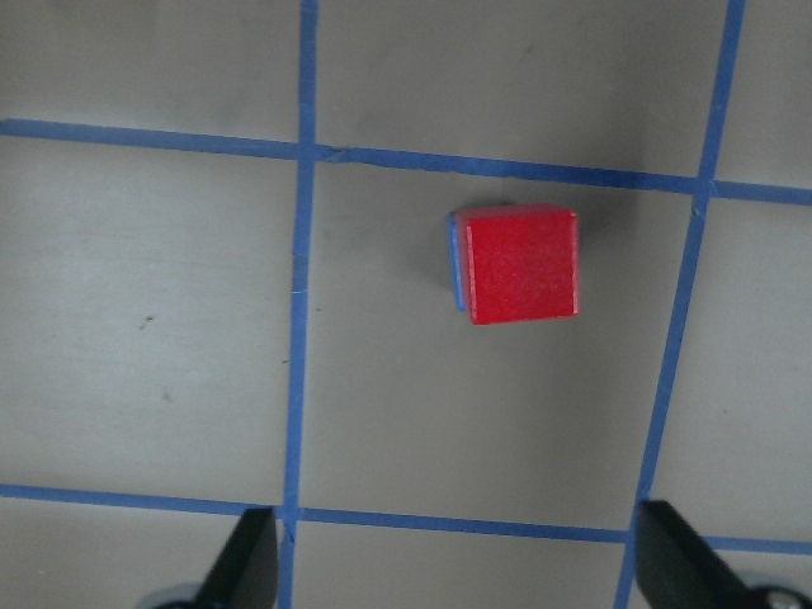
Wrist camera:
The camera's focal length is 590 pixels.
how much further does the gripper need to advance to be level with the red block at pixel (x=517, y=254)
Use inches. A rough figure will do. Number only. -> 5
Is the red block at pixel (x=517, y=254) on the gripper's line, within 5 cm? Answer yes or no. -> no
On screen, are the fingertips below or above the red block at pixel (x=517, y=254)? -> below
